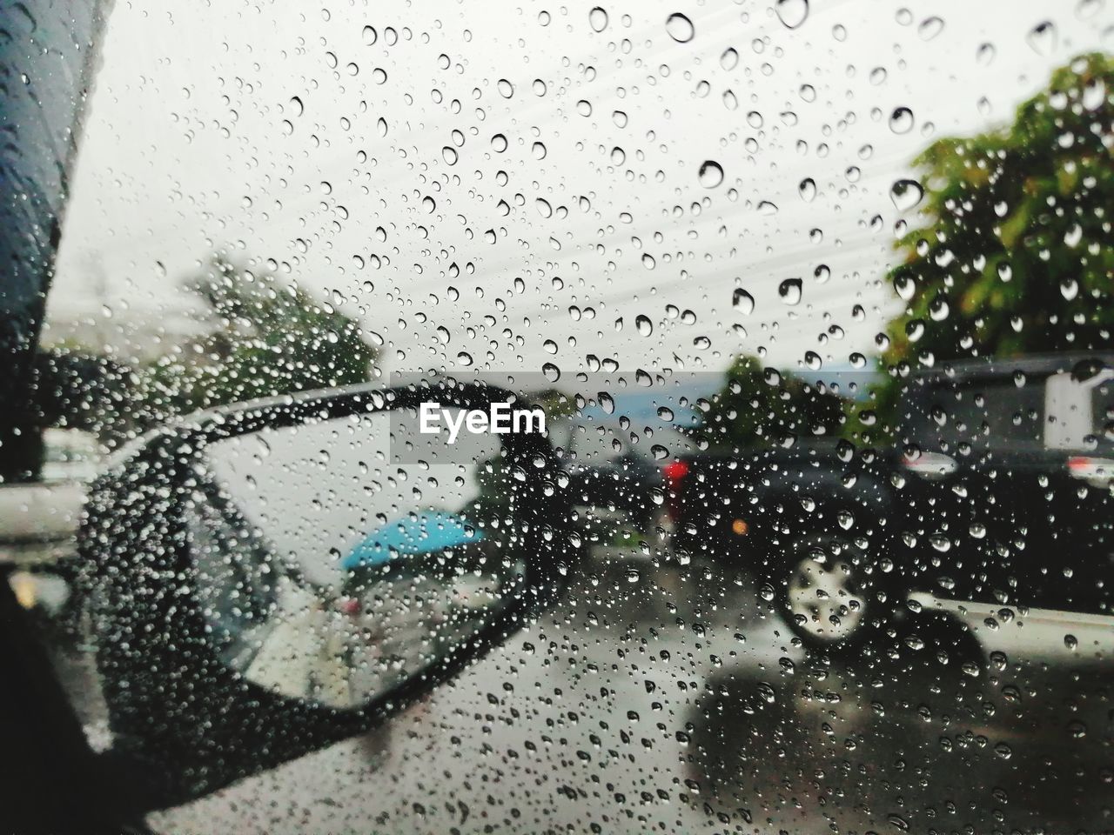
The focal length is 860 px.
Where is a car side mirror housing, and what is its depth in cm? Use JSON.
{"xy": [306, 572], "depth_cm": 39.4}
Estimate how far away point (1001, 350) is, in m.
0.256
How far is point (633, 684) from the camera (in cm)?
31.8
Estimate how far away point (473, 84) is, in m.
0.328
